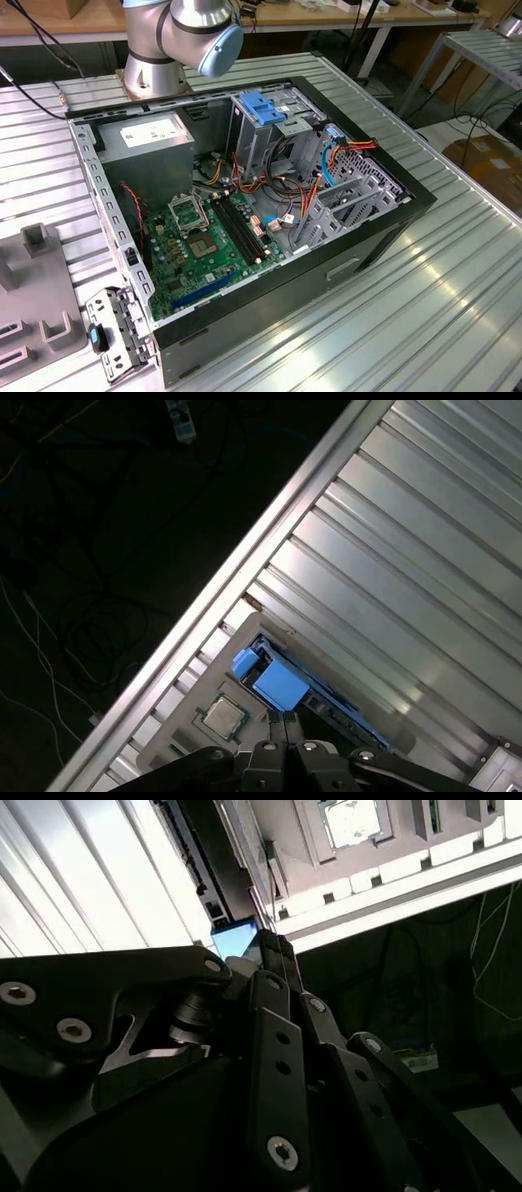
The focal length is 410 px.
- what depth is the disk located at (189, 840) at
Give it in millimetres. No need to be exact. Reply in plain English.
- From the viewpoint of this photo, the disk located at (189, 840) is 157 mm away.
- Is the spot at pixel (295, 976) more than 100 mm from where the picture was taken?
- yes
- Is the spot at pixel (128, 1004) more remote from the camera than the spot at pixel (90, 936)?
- no
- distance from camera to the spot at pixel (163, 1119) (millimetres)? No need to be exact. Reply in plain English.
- From where the picture was taken, the spot at pixel (163, 1119) is about 70 mm away.
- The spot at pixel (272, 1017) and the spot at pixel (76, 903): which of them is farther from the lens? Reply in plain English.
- Comparing how far the spot at pixel (272, 1017) and the spot at pixel (76, 903) are from the camera, the farther is the spot at pixel (76, 903).
